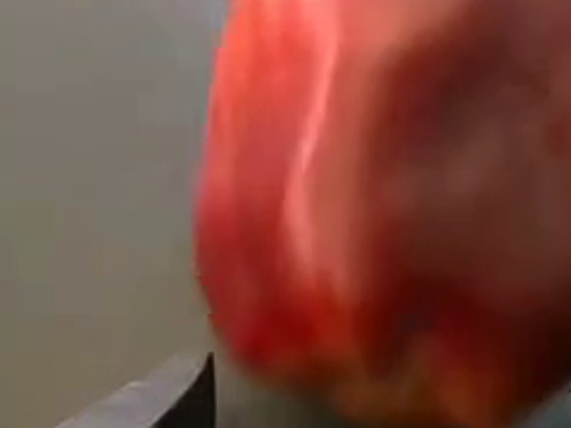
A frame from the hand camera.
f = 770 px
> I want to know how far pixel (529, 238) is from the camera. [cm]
7.9 centimeters
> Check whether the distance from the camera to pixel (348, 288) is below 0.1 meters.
Yes
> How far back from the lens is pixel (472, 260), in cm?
7.8 centimeters
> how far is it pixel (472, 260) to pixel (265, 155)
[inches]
1.0 inches
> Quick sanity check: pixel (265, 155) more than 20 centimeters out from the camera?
No
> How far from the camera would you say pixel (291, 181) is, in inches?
3.2 inches
